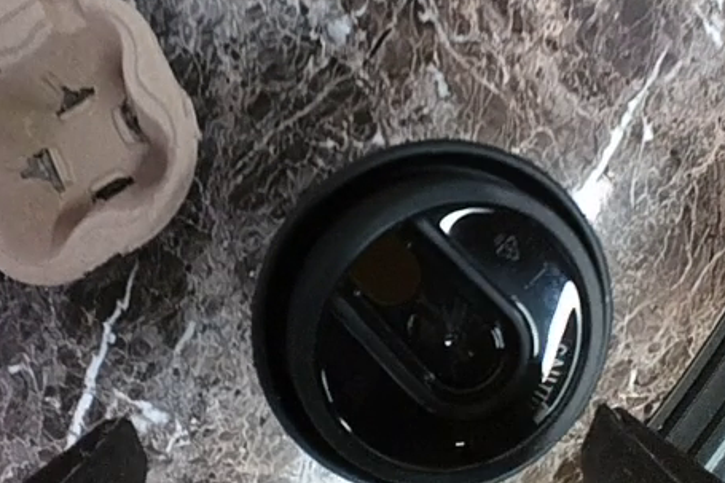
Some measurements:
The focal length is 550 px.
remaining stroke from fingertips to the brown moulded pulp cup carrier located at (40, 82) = 14 centimetres.
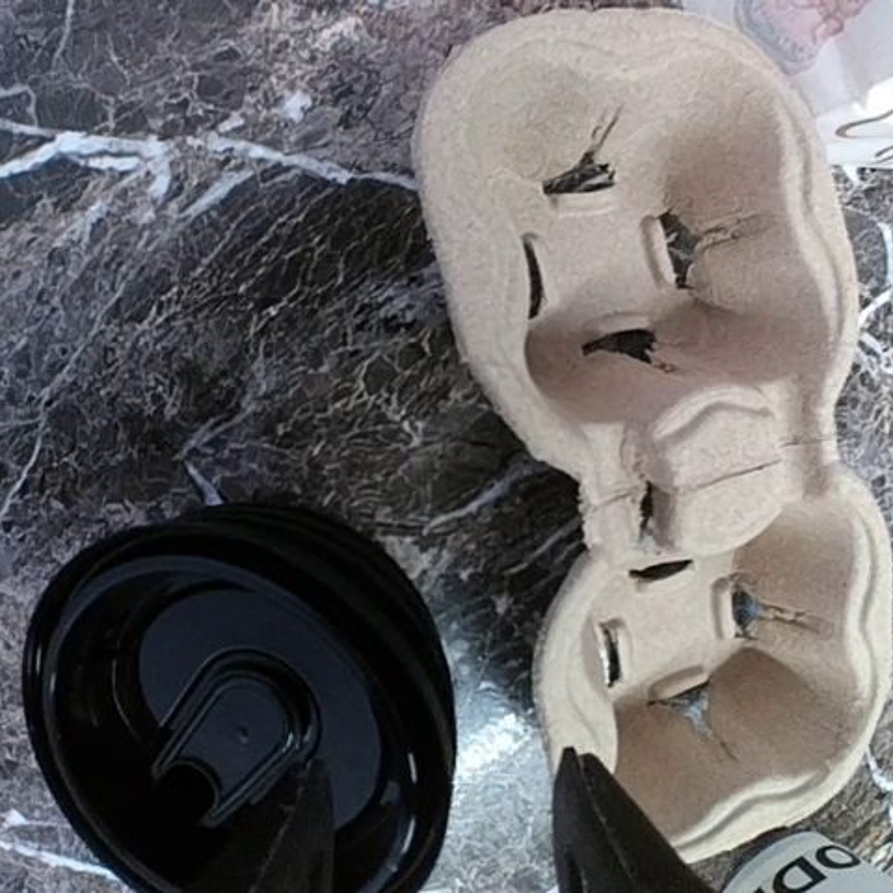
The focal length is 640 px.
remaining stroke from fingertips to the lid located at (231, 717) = 2 centimetres.
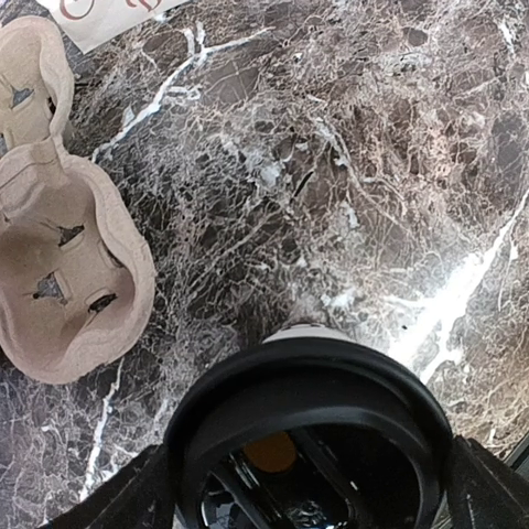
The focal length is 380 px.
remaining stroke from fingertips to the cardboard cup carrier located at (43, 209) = 10 centimetres.
